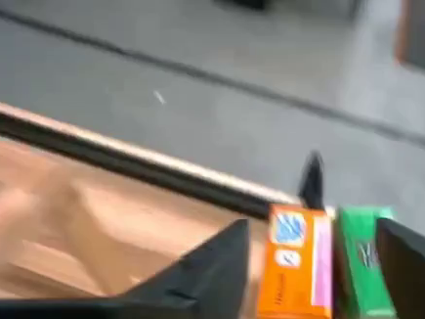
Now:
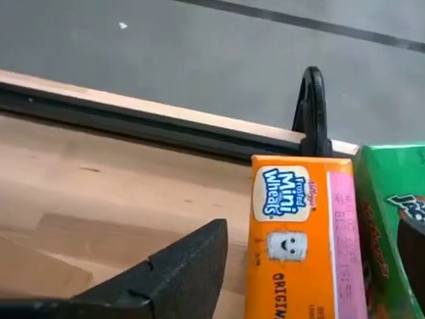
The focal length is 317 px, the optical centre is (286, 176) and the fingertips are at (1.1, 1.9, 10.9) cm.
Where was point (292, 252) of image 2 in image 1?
[290, 262]
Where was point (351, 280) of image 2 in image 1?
[323, 281]
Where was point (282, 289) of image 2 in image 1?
[282, 282]
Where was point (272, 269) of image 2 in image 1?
[277, 270]
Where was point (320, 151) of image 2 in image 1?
[315, 208]
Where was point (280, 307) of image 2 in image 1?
[280, 292]
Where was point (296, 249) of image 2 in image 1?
[293, 261]
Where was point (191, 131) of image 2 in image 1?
[218, 188]
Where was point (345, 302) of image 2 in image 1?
[319, 294]
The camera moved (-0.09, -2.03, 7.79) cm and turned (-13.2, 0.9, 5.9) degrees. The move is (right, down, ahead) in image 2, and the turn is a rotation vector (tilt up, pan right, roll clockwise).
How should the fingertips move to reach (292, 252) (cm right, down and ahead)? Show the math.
Match in image 1: (290, 262)
Lens distortion: small
Without the rotation = (290, 262) rotated by (13.2, -0.9, -5.9) degrees = (290, 186)
Shift in y = 186 − 252 = -66 px
Pixels from centre = 186 − 176 = 10 px
Depth = (focal length × move down − pixels from centre × move ahead) / shift = (317 × (-2.03) − 10 × 7.79) / (-66) = (-643.51 − 77.9) / (-66) = -721.41 / (-66) = 10.9 cm
Right of the camera = (x − centre x) × depth / focal length = (292 − 286) × 10.9 / 317 = 0.2 cm
Down from the camera = (y − centre y) × depth / focal length = (252 − 176) × 10.9 / 317 = 2.6 cm
From the fingertips = (right, down, depth) − fingertips = (0.2, 2.6, 10.9) − (1.1, 1.9, 10.9) = (-0.9, 0.7, 0.0) cm
If I closed now, would that point be between the fingertips? yes
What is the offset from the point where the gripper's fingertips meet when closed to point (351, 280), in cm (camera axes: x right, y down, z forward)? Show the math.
Match in image 1: (323, 281)
Lens distortion: small
Without the rotation = (323, 281) rotated by (13.2, -0.9, -5.9) degrees = (323, 201)
Shift in y = 201 − 280 = -79 px
Pixels from centre = 201 − 176 = 25 px
Depth = (focal length × move down − pixels from centre × move ahead) / shift = (317 × (-2.03) − 25 × 7.79) / (-79) = (-643.51 − 194.75) / (-79) = -838.26 / (-79) = 10.6 cm
Right of the camera = (x − centre x) × depth / focal length = (351 − 286) × 10.6 / 317 = 2.2 cm
Down from the camera = (y − centre y) × depth / focal length = (280 − 176) × 10.6 / 317 = 3.5 cm
From the fingertips = (right, down, depth) − fingertips = (2.2, 3.5, 10.6) − (1.1, 1.9, 10.9) = (1.1, 1.6, -0.3) cm
If I closed now, would that point be between the fingertips? maybe
